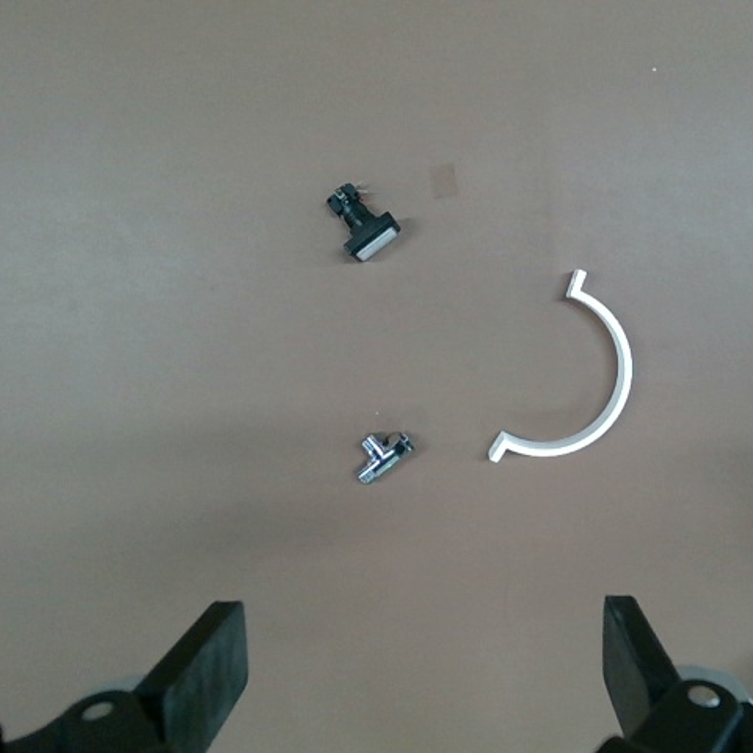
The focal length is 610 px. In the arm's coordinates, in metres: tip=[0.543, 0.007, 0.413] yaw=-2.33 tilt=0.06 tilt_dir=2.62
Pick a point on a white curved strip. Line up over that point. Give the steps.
White curved strip: at (504, 443)
Going straight down, the gripper lands at: (449, 386)
Error right in the picture: about 0.050 m
Error up in the picture: about -0.053 m
Picture right, in the arm's axes = (cos(yaw), sin(yaw)) = (cos(-2.33), sin(-2.33)) = (-0.688, -0.725)
Picture up, in the arm's axes = (-sin(yaw), cos(yaw)) = (0.725, -0.688)
Move = error right * picture right + error up * picture up = 0.050 * (-0.688, -0.725) + (-0.053) * (0.725, -0.688) = (-0.073, 0.000) m
Target = tip + move = (0.543, 0.007) + (-0.073, 0.000) = (0.470, 0.007) m
Distance to move = sqrt((-0.073)^2 + 0.000^2) = 0.073 m
Lined up to begin with (within 0.02 m)? 0.073 >= 0.02, so no
